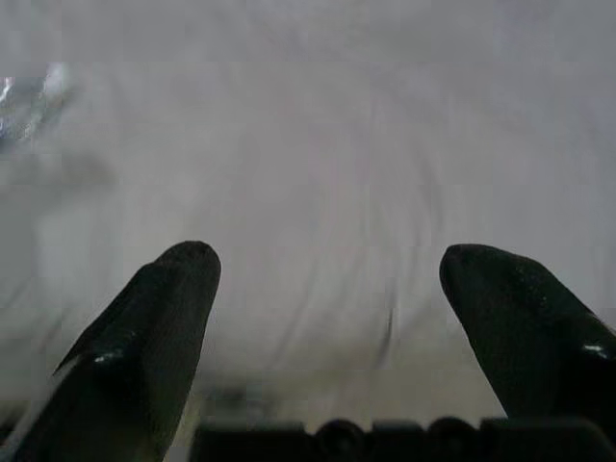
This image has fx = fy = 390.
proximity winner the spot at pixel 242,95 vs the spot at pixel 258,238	the spot at pixel 258,238
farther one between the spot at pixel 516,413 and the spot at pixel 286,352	the spot at pixel 286,352
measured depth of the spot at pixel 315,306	0.31 m
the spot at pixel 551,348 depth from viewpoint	0.06 m
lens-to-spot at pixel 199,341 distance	0.09 m
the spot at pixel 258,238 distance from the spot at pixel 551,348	0.29 m
